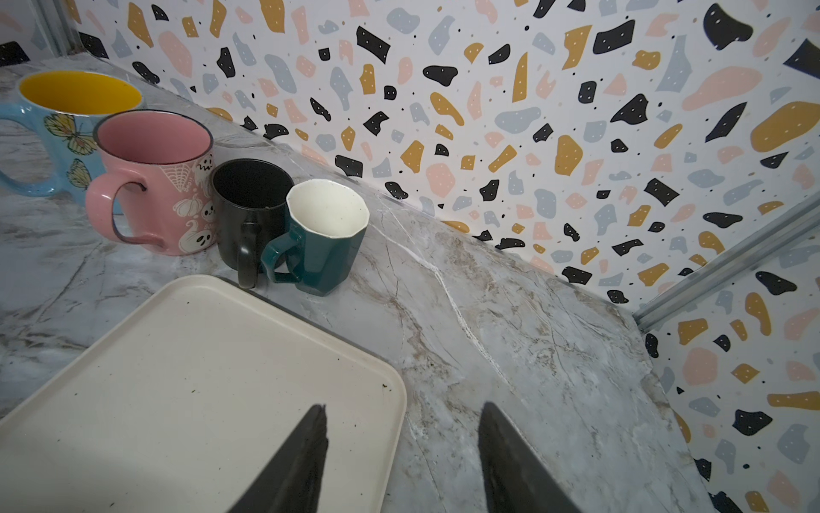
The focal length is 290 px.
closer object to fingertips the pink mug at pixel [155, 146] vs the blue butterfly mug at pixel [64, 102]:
The pink mug.
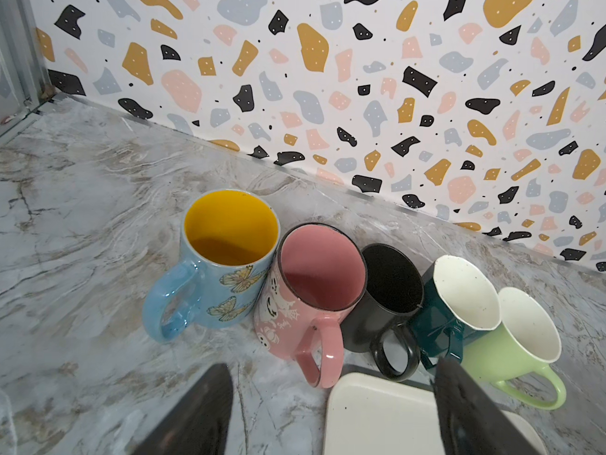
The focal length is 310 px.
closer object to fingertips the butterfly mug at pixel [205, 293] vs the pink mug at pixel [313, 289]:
The butterfly mug.
